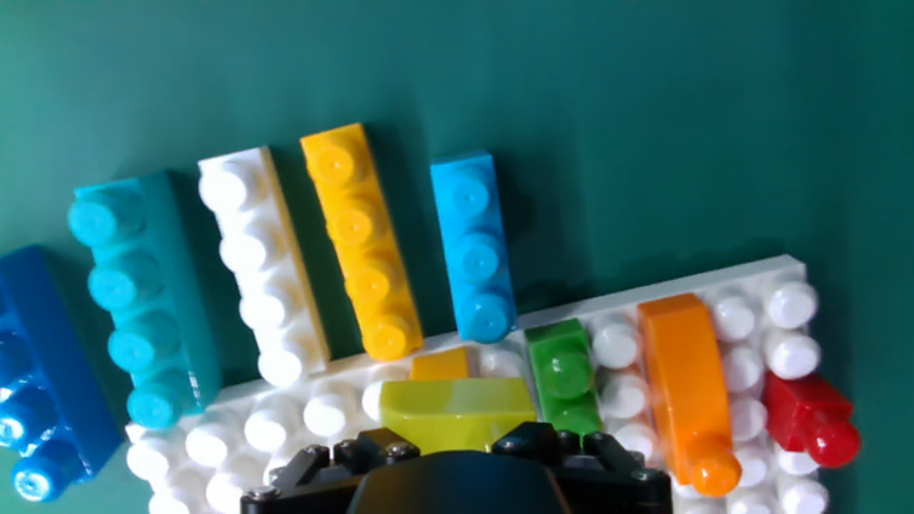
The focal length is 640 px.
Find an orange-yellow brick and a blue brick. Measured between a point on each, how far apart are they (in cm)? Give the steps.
Orange-yellow brick: at (446, 364), depth ≈ 34.3 cm
Blue brick: at (464, 184), depth ≈ 30.2 cm
Offset in the image plane ≈ 9.1 cm
Depth offset = 34.3 - 30.2 = 4.1 cm
Distance = sqrt(offset in the image plane^2 + depth offset^2) = sqrt(9.1^2 + 4.1^2) = 10.0 cm
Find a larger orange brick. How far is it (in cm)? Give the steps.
Pixel: (677, 329)
Edge pixels: (655, 404), (726, 390)
Size in pixels = sqrt((726 - 655)^2 + (404 - 390)^2) = 72 px
True size ≈ 3.7 cm
Depth = focal length * true size / size in pixels = 640 * 3.7 / 72 = 32.9 cm
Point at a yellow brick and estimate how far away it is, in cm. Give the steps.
Pixel: (337, 154)
Edge pixels: (330, 131), (398, 358)
Size in pixels = sqrt((398 - 330)^2 + (358 - 131)^2) = 237 px
True size ≈ 12.2 cm
Depth = focal length * true size / size in pixels = 640 * 12.2 / 237 = 32.9 cm
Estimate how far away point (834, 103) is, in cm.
36.0
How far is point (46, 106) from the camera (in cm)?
33.7
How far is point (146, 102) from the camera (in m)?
0.340
